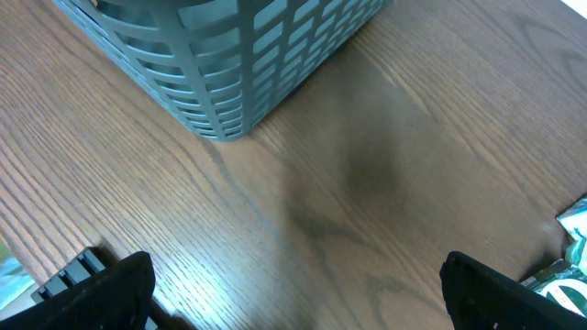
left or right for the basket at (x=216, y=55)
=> left
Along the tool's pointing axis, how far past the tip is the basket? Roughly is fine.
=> about 4 in
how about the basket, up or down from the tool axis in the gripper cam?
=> up
